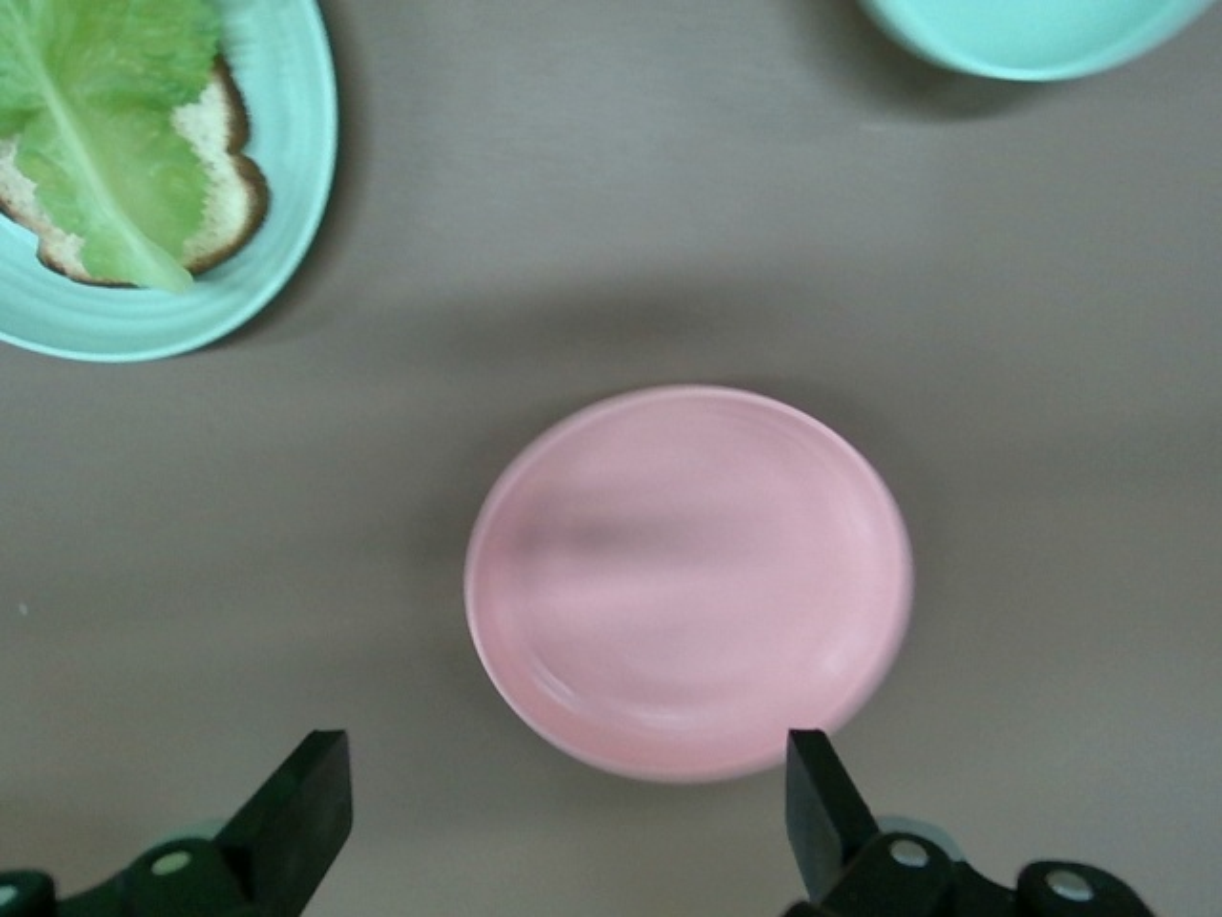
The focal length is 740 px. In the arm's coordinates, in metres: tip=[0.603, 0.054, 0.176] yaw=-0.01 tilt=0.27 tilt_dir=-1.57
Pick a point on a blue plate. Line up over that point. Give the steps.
Blue plate: pixel (277, 52)
Going straight down, the gripper lands at: (590, 465)
Error right in the image ≈ -0.110 m
Error up in the image ≈ 0.166 m
Image right, in the arm's axes = (cos(yaw), sin(yaw)) = (cos(-0.01), sin(-0.01)) = (1.000, -0.010)
Image up, in the arm's axes = (-sin(yaw), cos(yaw)) = (0.010, 1.000)
Move = error right × image right + error up × image up = -0.110 × (1.000, -0.010) + 0.166 × (0.010, 1.000) = (-0.108, 0.167) m
New position = tip + move = (0.603, 0.054) + (-0.108, 0.167) = (0.495, 0.221) m
Distance to move = √((-0.108)² + 0.167²) = 0.199 m
Lined up already (within 0.02 m)? 0.199 ≥ 0.02, so no
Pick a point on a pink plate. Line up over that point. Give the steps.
Pink plate: pixel (690, 562)
Going straight down, the gripper lands at: (590, 465)
Error right in the image ≈ 0.046 m
Error up in the image ≈ -0.052 m
Image right, in the arm's axes = (cos(yaw), sin(yaw)) = (cos(-0.01), sin(-0.01)) = (1.000, -0.010)
Image up, in the arm's axes = (-sin(yaw), cos(yaw)) = (0.010, 1.000)
Move = error right × image right + error up × image up = 0.046 × (1.000, -0.010) + (-0.052) × (0.010, 1.000) = (0.045, -0.052) m
New position = tip + move = (0.603, 0.054) + (0.045, -0.052) = (0.648, 0.002) m
Distance to move = √(0.045² + (-0.052)²) = 0.069 m
Lined up already (within 0.02 m)? 0.069 ≥ 0.02, so no
